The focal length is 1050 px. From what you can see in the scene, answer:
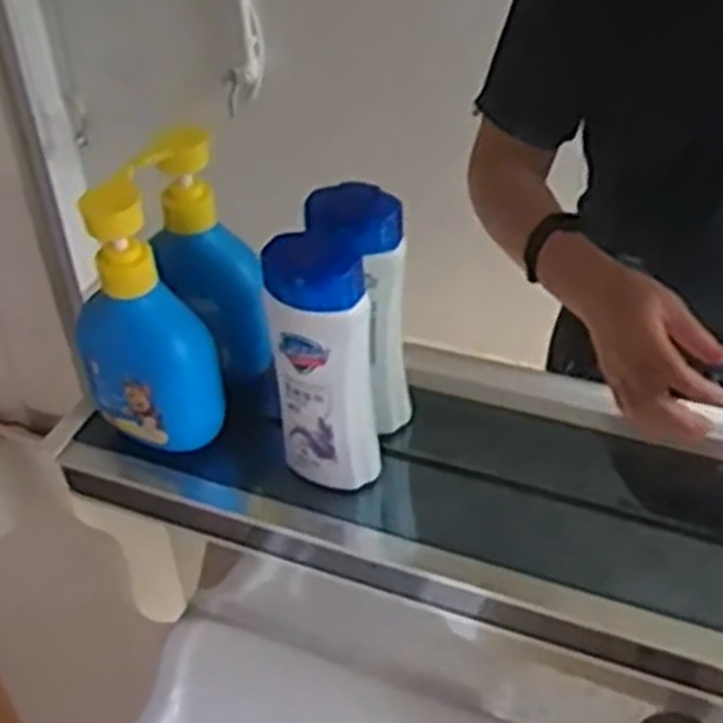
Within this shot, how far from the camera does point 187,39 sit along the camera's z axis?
207.7 cm

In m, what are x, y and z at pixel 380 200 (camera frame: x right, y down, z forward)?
(0.010, -0.088, 0.570)

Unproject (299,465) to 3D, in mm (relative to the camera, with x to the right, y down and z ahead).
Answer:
(-36, 60, 606)

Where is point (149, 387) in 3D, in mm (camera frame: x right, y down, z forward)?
(-123, 15, 605)

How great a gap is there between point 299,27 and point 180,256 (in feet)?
4.77

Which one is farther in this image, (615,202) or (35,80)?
(35,80)

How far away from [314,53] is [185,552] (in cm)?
139.9

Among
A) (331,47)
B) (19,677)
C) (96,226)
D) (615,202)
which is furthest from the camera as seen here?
(331,47)

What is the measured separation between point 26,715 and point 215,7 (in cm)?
132.2

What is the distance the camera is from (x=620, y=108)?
955 mm

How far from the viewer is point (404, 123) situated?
81.79 inches

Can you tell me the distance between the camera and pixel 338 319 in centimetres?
52.9

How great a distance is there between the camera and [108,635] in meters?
1.40

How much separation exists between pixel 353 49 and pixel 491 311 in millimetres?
593

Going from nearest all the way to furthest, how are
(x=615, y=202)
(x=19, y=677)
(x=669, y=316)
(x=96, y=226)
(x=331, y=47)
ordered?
(x=96, y=226), (x=669, y=316), (x=615, y=202), (x=19, y=677), (x=331, y=47)

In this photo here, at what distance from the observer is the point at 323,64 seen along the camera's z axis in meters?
2.02

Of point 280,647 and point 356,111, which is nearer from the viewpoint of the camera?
point 280,647

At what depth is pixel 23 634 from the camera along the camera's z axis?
1333 mm

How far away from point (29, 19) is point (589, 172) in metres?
1.51

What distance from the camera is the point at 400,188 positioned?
2.12 metres

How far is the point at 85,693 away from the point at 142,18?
52.99 inches

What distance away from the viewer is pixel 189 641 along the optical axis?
2.808 ft

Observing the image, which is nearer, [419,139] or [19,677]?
[19,677]
